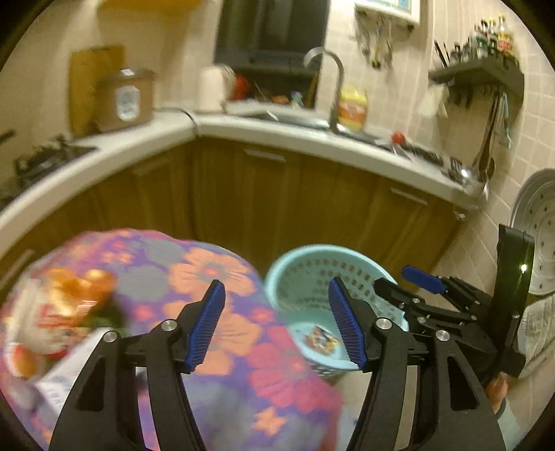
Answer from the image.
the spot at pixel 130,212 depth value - 51.6 cm.
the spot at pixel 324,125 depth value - 93.9 cm.
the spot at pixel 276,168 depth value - 70.3 cm.
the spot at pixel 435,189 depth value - 53.4 cm.
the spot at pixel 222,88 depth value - 77.1 cm.
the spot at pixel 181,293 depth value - 25.0 cm.
